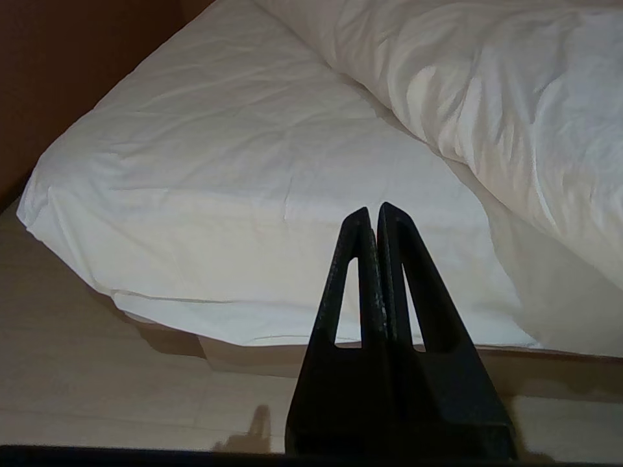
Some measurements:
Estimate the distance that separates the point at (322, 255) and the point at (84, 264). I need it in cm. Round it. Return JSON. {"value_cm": 40}
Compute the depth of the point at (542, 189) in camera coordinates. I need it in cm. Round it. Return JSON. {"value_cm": 41}
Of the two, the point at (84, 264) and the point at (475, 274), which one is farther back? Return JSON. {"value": "point at (84, 264)"}
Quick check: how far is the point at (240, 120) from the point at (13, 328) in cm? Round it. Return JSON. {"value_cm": 86}
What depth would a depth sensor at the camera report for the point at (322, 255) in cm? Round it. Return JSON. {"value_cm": 58}
